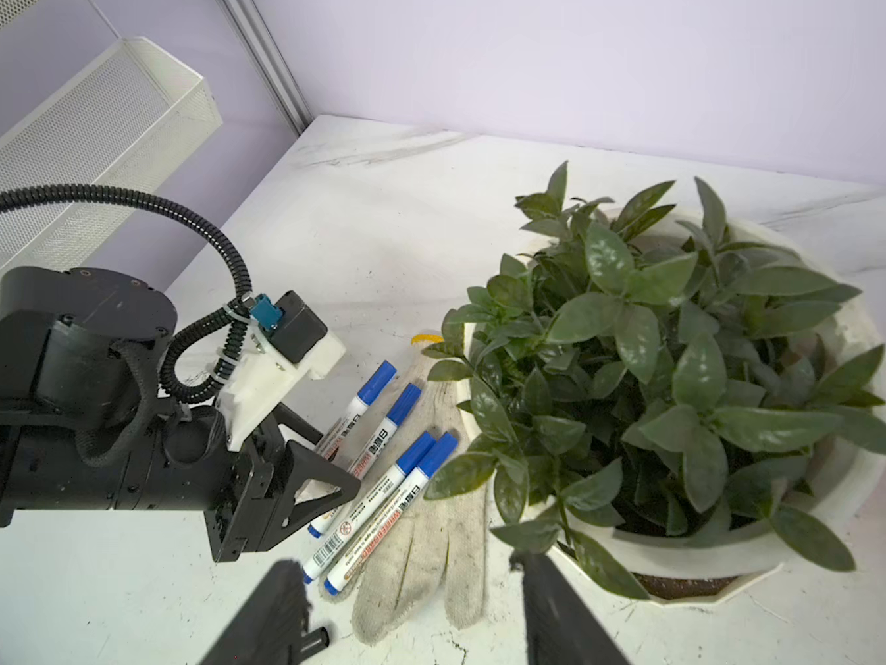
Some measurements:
<question>If a plan requires the green plant at pixel (705, 467) to be right of the gripper in the camera view, is that requirement met?</question>
<answer>Yes.</answer>
<question>Suppose I mirror this picture across its horizontal axis. Would the green plant at pixel (705, 467) then appear on the left or right?</question>
<answer>Right.</answer>
<question>Would pushing the loose black pen cap at pixel (318, 641) toward the gripper mean moving it leftward in the camera's view?</question>
<answer>No.</answer>
<question>Is the claim 'the loose black pen cap at pixel (318, 641) is nearer the camera than the green plant at pixel (705, 467)' false?</question>
<answer>Yes.</answer>
